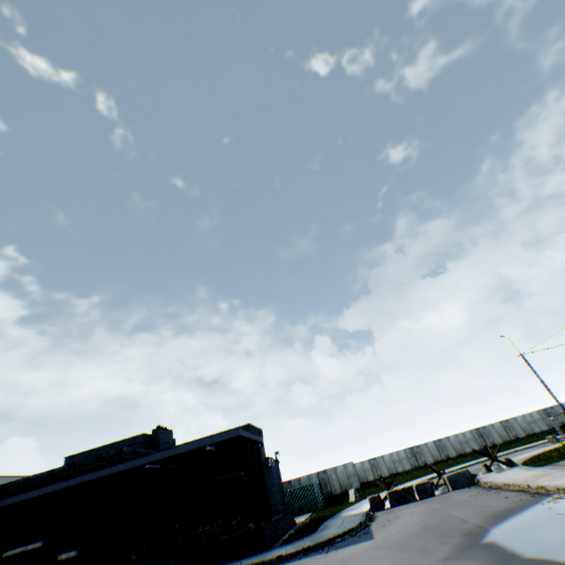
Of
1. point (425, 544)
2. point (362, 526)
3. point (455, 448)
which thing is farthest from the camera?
point (455, 448)

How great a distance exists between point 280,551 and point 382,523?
5441 millimetres

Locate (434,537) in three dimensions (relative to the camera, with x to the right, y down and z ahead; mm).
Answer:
(5311, 8882, 9852)

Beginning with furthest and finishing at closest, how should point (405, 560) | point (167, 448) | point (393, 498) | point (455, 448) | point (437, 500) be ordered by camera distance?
point (455, 448) → point (167, 448) → point (393, 498) → point (437, 500) → point (405, 560)

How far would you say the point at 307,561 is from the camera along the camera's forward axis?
11.4m

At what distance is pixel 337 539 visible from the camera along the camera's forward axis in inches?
541

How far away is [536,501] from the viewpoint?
10508 mm

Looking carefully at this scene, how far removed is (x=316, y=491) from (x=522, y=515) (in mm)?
27082

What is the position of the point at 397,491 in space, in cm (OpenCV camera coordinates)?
(789, 1430, 1934)

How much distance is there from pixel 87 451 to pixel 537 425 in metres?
60.6

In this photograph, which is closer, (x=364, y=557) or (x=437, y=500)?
(x=364, y=557)

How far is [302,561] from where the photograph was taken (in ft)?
38.7

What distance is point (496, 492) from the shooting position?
14.2m

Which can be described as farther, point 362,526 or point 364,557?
point 362,526

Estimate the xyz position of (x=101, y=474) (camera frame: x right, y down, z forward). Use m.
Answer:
(-11.20, 11.92, 17.53)

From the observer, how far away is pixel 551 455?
721 inches

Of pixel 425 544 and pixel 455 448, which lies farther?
pixel 455 448

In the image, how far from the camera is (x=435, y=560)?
780 centimetres

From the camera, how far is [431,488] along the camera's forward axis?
1897 cm

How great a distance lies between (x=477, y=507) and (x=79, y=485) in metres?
23.3

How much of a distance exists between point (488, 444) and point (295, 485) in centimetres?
3180

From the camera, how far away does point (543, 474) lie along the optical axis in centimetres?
1395

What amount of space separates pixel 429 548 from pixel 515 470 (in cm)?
1403
